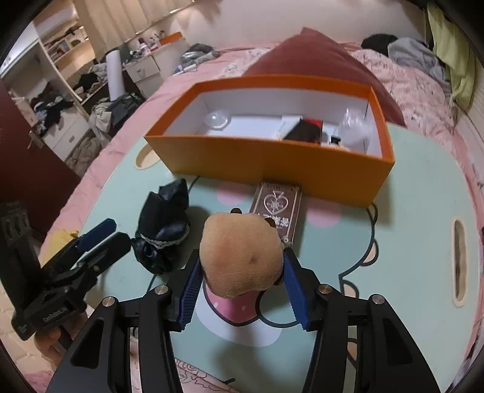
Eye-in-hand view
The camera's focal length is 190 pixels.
- With the camera at the origin and axes x right, y down, z forward, what are the coordinates of the tan plush in cm?
= (0.0, 2.4, 10.3)
